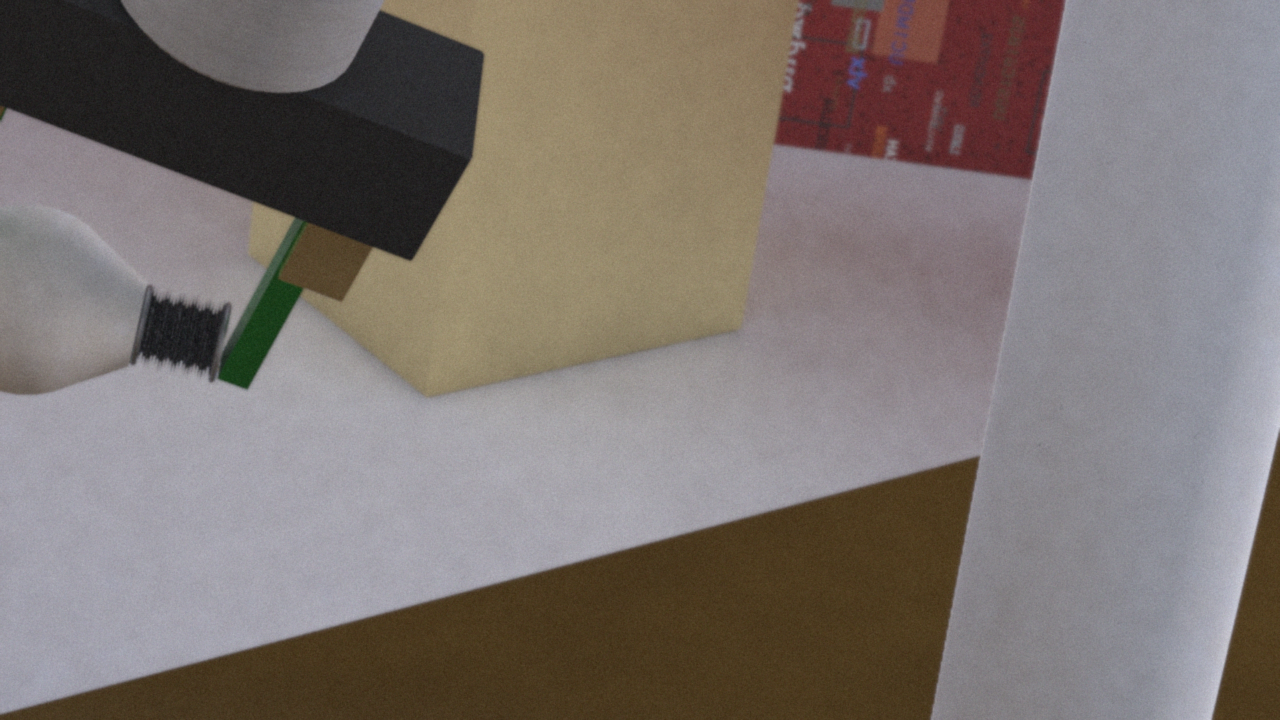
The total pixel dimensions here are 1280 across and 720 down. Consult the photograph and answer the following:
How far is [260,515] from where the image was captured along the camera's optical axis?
259.4cm

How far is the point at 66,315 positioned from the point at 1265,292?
36.7 cm

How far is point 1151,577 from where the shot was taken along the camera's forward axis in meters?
0.730

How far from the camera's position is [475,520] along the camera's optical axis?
263.7 cm

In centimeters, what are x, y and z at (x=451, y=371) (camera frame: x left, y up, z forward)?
(17.1, -1.0, 281.9)

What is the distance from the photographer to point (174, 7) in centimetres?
81.2

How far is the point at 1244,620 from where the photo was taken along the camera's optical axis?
52.19 inches

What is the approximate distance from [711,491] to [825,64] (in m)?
0.828

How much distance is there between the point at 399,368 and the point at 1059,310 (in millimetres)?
2151

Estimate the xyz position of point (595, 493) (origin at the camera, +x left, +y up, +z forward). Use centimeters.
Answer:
(3.9, -11.6, 270.8)

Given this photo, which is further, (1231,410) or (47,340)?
(47,340)

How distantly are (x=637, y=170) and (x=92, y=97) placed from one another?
201.6cm

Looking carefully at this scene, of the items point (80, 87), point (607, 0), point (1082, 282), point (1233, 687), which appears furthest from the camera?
point (607, 0)

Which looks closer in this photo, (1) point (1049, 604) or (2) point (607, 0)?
(1) point (1049, 604)

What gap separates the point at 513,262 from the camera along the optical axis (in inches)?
110.45

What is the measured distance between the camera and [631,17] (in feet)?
9.056

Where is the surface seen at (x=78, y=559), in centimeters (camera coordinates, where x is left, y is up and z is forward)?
(45.0, -16.0, 249.2)

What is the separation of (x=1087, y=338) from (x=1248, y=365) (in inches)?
1.48

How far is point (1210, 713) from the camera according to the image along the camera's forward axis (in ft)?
2.525

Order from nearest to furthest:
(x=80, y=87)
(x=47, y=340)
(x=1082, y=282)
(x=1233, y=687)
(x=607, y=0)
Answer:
(x=1082, y=282) < (x=80, y=87) < (x=47, y=340) < (x=1233, y=687) < (x=607, y=0)

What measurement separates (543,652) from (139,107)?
434mm

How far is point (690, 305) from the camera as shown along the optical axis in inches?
117.06
